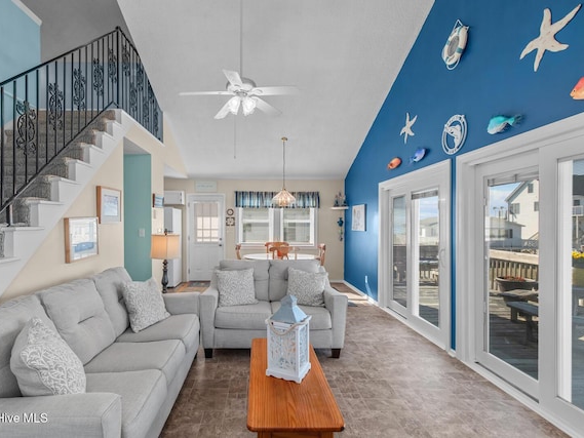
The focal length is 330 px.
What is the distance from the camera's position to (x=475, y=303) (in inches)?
123

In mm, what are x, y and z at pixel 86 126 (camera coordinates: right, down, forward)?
(-1936, -870, 3019)

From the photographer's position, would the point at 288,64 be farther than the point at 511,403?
Yes

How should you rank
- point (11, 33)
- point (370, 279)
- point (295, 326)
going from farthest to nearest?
point (370, 279)
point (11, 33)
point (295, 326)

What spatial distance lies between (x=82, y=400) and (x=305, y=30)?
4039 millimetres

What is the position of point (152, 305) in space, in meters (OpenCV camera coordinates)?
(-1.23, 0.75, 2.83)

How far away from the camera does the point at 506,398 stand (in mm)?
2597

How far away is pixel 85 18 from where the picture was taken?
4635 mm

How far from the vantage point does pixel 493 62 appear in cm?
280

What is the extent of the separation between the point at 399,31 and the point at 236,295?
3636 millimetres

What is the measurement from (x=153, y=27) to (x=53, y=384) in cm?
384

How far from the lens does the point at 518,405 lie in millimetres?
2498

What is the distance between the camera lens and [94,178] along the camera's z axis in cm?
315

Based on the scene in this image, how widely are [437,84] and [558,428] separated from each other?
3.18 metres

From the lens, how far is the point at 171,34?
12.7 ft

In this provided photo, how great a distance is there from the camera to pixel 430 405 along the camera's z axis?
248 cm

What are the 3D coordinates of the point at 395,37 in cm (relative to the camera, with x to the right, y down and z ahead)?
(126, -221, 403)

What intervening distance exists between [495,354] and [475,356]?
0.22m

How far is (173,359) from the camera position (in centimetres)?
220

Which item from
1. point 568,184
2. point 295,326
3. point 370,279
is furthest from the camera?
point 370,279

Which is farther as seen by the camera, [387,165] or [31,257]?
[387,165]

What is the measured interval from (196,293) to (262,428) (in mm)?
1996

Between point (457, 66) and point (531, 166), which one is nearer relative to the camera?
point (531, 166)
